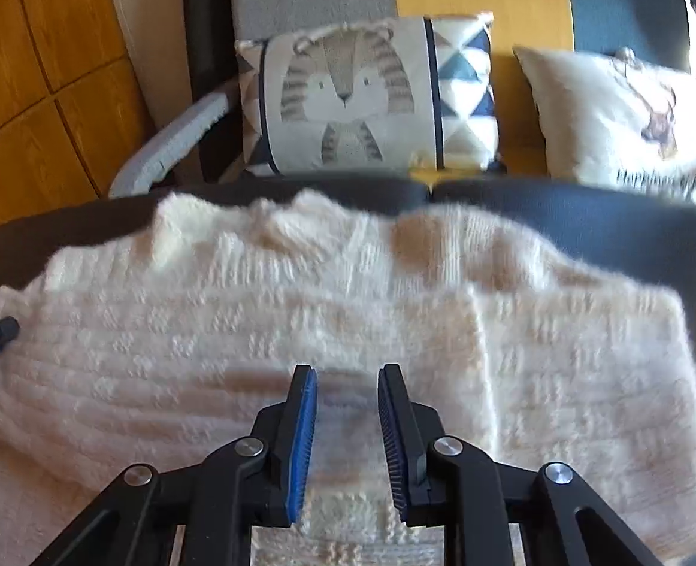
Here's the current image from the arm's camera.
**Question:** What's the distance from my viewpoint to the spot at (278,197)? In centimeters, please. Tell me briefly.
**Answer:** Its depth is about 28.9 centimetres.

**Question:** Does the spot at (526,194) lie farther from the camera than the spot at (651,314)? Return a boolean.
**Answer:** true

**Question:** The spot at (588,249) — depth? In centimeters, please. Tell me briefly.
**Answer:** 20.8 centimetres or so.

